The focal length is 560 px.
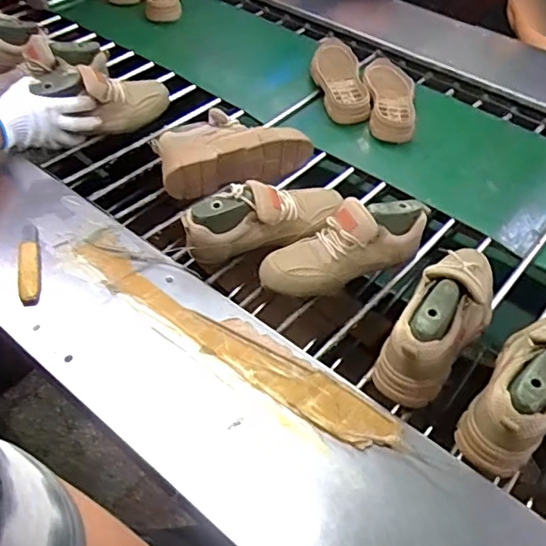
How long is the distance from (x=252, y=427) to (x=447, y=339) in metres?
0.264

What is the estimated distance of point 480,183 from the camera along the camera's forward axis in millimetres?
1099

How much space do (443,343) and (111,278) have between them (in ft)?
1.598

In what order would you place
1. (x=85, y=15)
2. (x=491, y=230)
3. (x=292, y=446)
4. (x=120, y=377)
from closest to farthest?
(x=292, y=446)
(x=120, y=377)
(x=491, y=230)
(x=85, y=15)

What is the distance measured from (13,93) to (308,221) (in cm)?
62.6

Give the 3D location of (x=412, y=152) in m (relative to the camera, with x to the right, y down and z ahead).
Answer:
(0.287, -0.249, 1.155)

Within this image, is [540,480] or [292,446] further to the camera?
[540,480]

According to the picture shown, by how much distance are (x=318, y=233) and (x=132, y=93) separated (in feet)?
1.860

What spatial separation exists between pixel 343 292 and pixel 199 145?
55.1 cm

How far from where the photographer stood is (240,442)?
67.4cm

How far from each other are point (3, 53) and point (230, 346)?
0.967 meters

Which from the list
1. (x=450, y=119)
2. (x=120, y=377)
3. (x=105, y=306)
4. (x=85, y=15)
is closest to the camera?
(x=120, y=377)

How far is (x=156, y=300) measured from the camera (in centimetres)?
82.2

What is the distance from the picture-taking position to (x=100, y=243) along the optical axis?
2.946 ft

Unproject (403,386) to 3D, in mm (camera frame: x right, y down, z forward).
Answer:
(168, 146, 721)

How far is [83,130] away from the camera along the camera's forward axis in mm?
1119

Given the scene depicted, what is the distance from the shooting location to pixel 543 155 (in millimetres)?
1179

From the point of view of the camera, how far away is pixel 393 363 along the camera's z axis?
0.716 m

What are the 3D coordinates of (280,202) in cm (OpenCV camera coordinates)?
(1.3, -11.2, 88.4)

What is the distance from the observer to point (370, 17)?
5.633ft

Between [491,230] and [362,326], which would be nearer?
[491,230]

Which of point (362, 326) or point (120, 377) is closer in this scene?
point (120, 377)

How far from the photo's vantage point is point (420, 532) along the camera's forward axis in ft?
1.959
